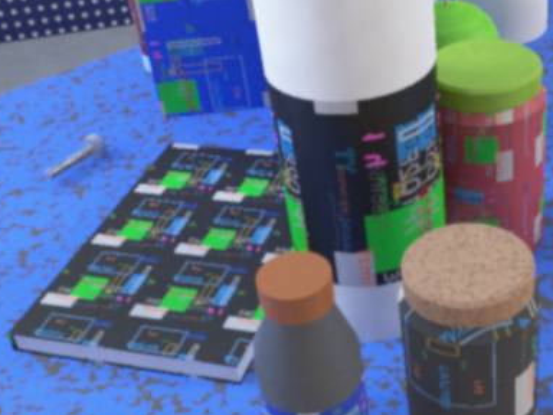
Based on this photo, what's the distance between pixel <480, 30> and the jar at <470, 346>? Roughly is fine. approximately 37 cm
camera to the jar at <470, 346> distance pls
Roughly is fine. approximately 39 cm
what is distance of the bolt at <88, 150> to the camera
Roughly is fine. approximately 73 cm
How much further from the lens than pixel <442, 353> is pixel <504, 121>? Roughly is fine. approximately 10 cm
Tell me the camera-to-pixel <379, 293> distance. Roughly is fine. approximately 51 cm
